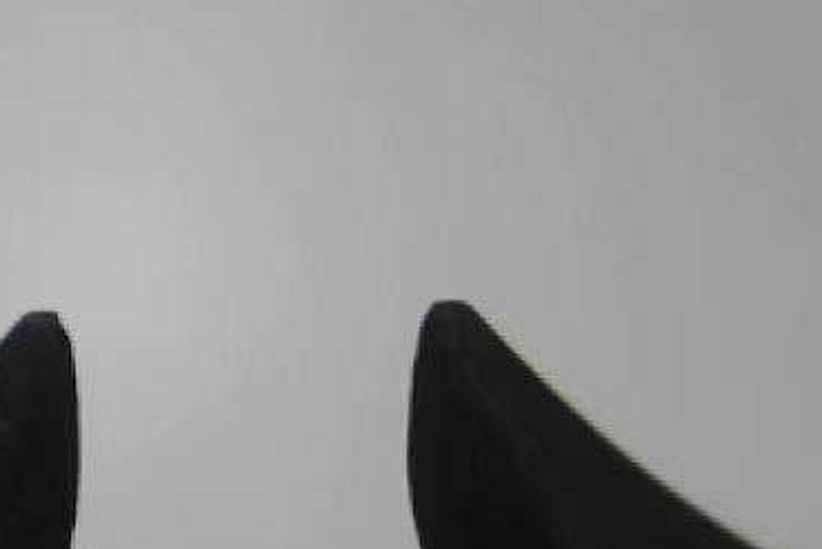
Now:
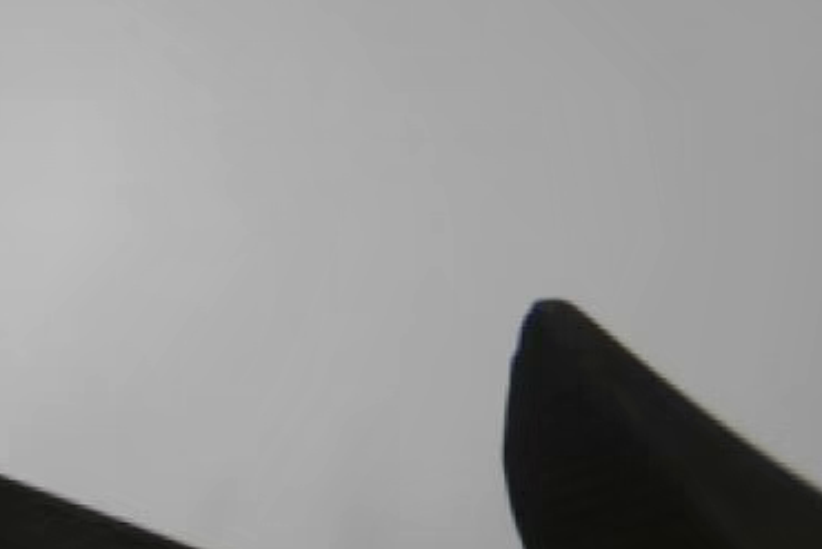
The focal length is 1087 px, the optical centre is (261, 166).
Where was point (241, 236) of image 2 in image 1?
[341, 344]
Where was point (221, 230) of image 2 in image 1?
[322, 335]
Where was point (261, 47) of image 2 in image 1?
[374, 161]
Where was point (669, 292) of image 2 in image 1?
[767, 445]
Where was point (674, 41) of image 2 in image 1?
[785, 192]
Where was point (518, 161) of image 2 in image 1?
[621, 297]
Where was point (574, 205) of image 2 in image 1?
[674, 347]
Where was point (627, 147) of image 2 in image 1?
[732, 294]
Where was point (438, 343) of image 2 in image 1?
hidden
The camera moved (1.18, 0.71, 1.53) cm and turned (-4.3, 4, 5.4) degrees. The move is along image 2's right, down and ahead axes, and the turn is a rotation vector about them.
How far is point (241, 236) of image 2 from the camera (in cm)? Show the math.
In image 1: (341, 344)
Lens distortion: small
Without the rotation = (341, 344) rotated by (4.3, -4, -5.4) degrees = (277, 256)
Disparity in x = 277 - 241 = 36 px
Pixels from centre = 277 - 261 = 16 px
Depth = (focal length * move right - pixels from centre * move ahead) / disparity = (1087 * 1.18 - 16 * 1.53) / 36 = (1282.66 - 24.48) / 36 = 1258.18 / 36 = 34.9 cm
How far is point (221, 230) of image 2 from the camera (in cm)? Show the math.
In image 1: (322, 335)
Lens distortion: small
Without the rotation = (322, 335) rotated by (4.3, -4, -5.4) degrees = (258, 249)
Disparity in x = 258 - 221 = 37 px
Pixels from centre = 258 - 261 = -3 px
Depth = (focal length * move right - pixels from centre * move ahead) / disparity = (1087 * 1.18 - (-3) * 1.53) / 37 = (1282.66 - (-4.59)) / 37 = 1287.25 / 37 = 34.8 cm
